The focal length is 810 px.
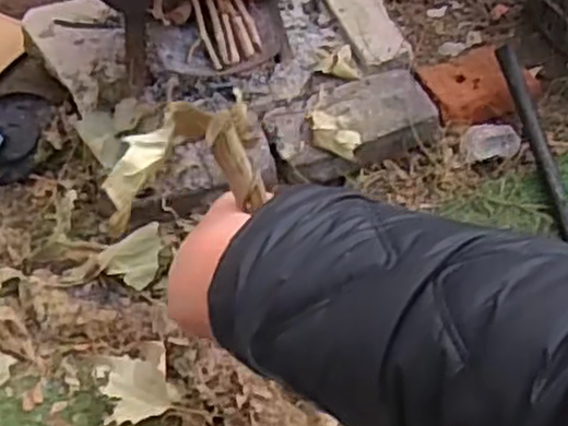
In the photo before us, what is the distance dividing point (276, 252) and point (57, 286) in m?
0.736

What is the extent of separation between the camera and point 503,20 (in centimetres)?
135.8

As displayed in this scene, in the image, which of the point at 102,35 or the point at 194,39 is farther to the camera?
the point at 102,35

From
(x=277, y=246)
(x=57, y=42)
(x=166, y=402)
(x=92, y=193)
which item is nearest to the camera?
(x=277, y=246)

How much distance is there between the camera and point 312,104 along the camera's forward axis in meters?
1.135

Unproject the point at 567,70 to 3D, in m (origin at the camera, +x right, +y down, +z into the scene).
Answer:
(0.441, -0.222, 1.247)

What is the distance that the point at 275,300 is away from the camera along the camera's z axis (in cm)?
34.0

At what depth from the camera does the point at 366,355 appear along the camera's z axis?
1.008 ft

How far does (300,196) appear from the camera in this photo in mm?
375

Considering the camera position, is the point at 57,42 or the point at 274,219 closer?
the point at 274,219

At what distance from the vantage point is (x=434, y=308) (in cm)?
29.5

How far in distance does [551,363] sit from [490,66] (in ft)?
3.375

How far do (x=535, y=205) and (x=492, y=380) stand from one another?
0.840 meters

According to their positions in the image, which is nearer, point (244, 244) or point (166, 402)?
point (244, 244)

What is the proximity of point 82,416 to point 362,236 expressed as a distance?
0.707 meters

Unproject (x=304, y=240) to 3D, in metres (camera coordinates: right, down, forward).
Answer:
(0.009, 0.012, 0.347)

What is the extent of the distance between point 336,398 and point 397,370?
0.117 ft

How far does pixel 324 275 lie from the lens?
0.328 metres

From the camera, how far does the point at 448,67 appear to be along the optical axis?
123.7 cm

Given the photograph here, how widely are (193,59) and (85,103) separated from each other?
0.823 ft

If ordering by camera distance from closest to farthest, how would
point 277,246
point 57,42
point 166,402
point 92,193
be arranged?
point 277,246, point 166,402, point 92,193, point 57,42

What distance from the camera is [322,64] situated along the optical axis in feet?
3.893

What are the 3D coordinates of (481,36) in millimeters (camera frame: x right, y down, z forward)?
(328, -294, 1337)
